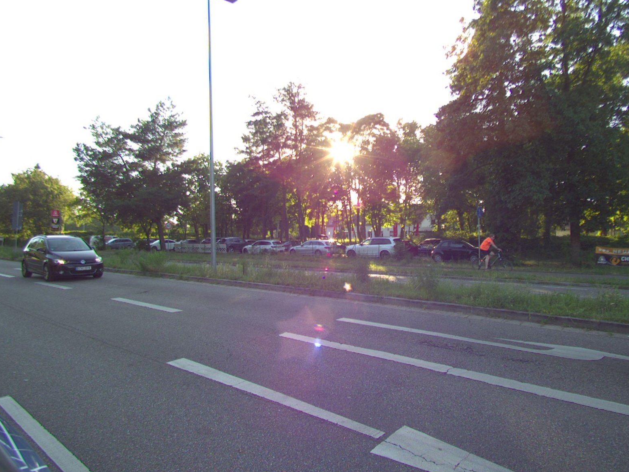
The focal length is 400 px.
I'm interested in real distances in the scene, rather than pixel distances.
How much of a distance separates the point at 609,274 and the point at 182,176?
39446 mm

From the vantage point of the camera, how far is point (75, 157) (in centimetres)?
3728

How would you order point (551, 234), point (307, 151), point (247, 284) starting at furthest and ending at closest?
point (307, 151), point (551, 234), point (247, 284)

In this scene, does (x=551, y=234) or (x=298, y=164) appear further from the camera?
(x=298, y=164)

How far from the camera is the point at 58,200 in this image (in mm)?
70029

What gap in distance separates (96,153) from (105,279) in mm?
28850

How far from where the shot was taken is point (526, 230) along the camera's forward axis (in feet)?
73.7

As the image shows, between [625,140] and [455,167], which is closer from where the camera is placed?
[625,140]

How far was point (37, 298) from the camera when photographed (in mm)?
10417

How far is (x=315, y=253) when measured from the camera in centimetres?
3216

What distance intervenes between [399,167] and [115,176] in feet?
98.5

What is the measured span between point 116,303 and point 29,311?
63.8 inches

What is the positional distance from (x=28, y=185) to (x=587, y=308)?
81989 millimetres

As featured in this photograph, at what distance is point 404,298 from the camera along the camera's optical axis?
27.8 ft

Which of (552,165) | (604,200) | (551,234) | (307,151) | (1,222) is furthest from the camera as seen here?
(1,222)

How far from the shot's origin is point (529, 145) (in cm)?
2220

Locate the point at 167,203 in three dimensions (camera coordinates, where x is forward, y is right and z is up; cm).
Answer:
(3767, -1353, 289)

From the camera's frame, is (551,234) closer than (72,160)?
Yes

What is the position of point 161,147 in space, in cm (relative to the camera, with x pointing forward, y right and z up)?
(3821, -1432, 809)

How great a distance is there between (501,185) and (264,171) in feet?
140

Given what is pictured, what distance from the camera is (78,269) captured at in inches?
578

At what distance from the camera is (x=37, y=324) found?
23.5 ft

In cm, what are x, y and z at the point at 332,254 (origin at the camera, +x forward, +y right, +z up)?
(3138, 144, -140)
